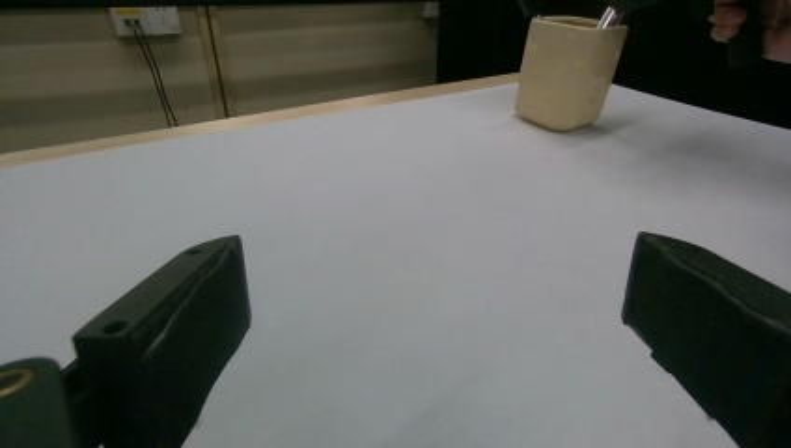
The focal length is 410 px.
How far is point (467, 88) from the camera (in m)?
0.648
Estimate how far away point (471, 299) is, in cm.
23.1
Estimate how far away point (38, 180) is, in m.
0.318
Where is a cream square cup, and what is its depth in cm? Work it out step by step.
Location: (571, 51)
Edges: (523, 63), (610, 83)
Span in pixels = √((610 − 523)² + (83 − 63)²) = 89 px
Physical span ≈ 9.6 cm
Depth = focal length × physical span / span in pixels = 410 × 9.6 / 89 = 44.2 cm
